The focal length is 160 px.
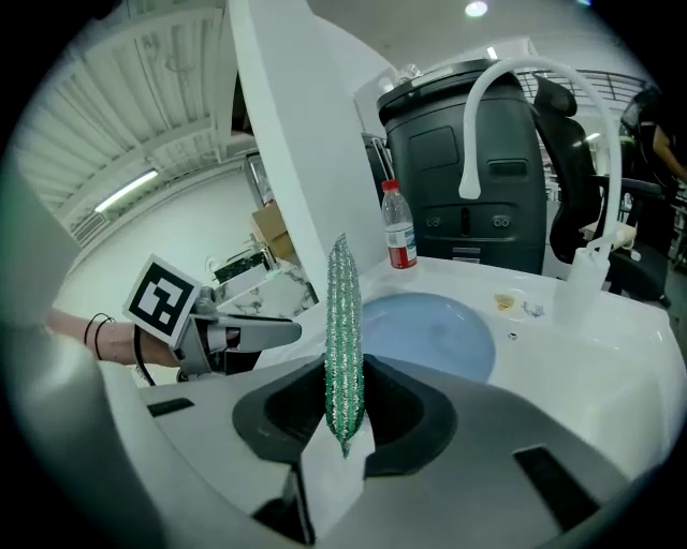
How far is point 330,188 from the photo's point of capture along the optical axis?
0.380 m

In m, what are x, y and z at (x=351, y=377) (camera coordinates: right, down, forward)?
(0.003, 0.057, 0.082)

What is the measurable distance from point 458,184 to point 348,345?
22.72 inches

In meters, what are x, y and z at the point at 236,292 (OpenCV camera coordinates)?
(-0.659, 0.099, 0.872)

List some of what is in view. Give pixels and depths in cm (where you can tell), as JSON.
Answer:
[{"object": "green scrubber", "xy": [344, 322], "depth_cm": 9.9}, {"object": "red label", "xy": [402, 257], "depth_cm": 34.4}, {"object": "blue plate", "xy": [429, 334], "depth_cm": 24.8}, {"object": "white curved faucet", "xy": [507, 67]}]

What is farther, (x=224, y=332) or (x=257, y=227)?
(x=257, y=227)

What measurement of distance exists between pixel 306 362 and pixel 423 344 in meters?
0.217

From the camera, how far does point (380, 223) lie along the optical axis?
1.655 feet

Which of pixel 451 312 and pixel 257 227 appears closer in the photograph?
pixel 451 312

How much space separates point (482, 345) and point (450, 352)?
0.156 feet

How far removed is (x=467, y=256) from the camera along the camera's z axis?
49.5 centimetres

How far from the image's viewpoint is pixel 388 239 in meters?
0.344

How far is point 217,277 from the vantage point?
1137mm

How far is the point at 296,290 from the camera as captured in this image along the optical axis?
2.285 feet

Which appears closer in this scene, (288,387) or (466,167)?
(288,387)

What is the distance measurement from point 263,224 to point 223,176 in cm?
261.0

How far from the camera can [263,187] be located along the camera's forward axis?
1729 millimetres

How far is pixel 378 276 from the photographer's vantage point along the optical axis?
41.9 centimetres
